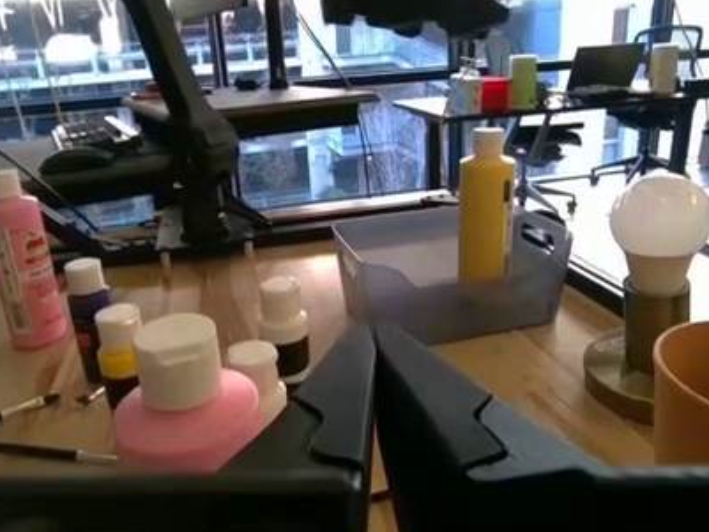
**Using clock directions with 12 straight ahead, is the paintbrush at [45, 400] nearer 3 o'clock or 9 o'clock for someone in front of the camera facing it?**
3 o'clock

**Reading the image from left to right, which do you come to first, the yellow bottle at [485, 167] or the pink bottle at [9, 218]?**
the pink bottle

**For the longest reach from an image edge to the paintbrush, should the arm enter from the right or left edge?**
right

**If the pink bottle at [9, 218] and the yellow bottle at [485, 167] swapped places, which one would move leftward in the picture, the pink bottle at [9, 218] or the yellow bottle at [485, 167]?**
the yellow bottle

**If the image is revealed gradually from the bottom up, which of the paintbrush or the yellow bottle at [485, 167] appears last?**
the yellow bottle

